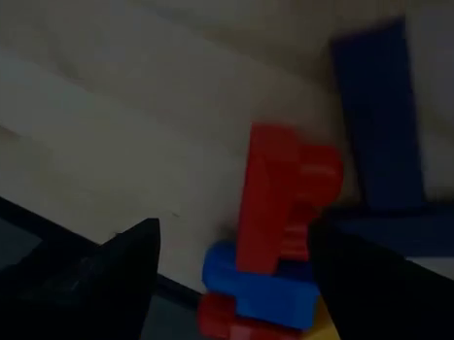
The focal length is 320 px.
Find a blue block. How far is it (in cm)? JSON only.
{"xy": [261, 290], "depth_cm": 15.7}
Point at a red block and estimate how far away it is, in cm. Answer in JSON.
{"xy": [282, 210], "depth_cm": 13.0}
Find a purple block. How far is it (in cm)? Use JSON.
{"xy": [379, 116], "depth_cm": 12.2}
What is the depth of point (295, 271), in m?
0.154
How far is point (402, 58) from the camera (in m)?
0.111
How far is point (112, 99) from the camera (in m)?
0.161
